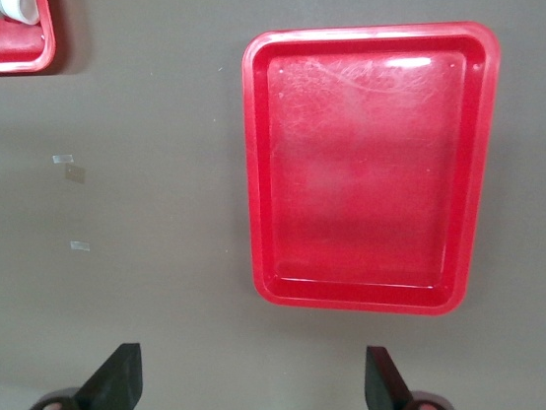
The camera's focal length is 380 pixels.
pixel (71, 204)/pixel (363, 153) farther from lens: Pixel (71, 204).
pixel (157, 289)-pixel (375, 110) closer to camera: Pixel (375, 110).
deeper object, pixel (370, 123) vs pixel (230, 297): Pixel (230, 297).
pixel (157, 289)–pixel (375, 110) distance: 40 cm.
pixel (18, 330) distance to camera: 66 cm.
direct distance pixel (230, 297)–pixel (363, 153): 28 cm.
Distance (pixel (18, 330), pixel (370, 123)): 67 cm.
